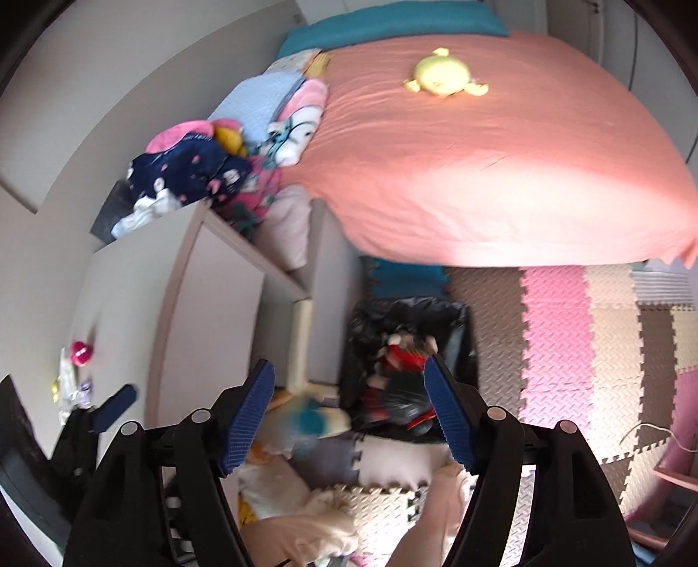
farther one between pixel (x=500, y=223) and pixel (x=348, y=321): Pixel (x=348, y=321).
farther one between pixel (x=460, y=286) and pixel (x=281, y=113): Pixel (x=460, y=286).
farther one between pixel (x=372, y=486) and pixel (x=196, y=434): Pixel (x=372, y=486).
viewer distance to pixel (x=547, y=375): 66 centimetres.
range pixel (x=281, y=113) to pixel (x=348, y=321): 69 centimetres.
pixel (x=500, y=223)–pixel (x=196, y=434) distance: 75 centimetres.
